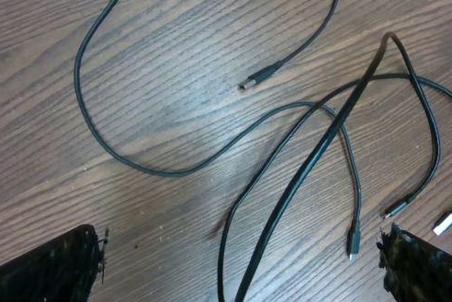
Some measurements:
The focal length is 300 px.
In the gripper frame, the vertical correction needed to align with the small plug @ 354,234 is 16 centimetres down.
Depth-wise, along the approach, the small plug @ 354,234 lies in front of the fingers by 16 centimetres.
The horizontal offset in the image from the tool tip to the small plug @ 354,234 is 11 centimetres to the right.
